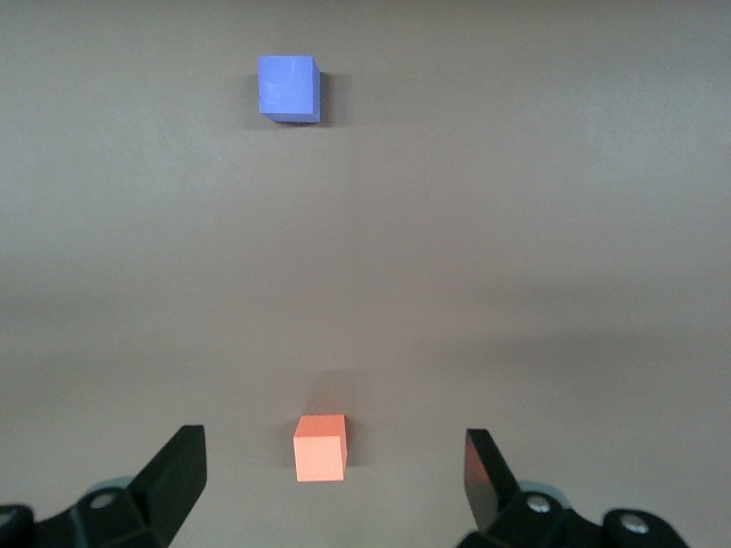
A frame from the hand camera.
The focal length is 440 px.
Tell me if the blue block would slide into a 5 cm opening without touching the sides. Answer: no
